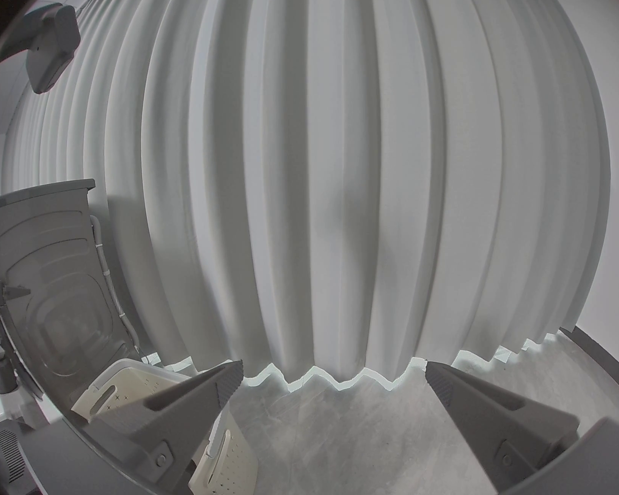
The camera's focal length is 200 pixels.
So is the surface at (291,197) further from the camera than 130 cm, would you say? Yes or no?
no

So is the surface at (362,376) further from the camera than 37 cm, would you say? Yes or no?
yes

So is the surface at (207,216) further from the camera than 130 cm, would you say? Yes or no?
no

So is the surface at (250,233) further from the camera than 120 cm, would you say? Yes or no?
no

